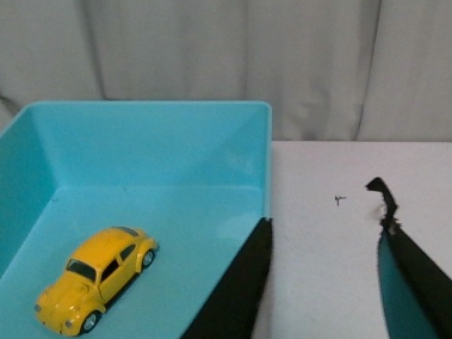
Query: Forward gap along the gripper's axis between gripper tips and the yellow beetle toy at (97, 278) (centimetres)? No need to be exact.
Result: 17 centimetres
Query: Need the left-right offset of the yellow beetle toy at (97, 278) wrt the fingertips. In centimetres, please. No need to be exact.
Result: left 14 centimetres
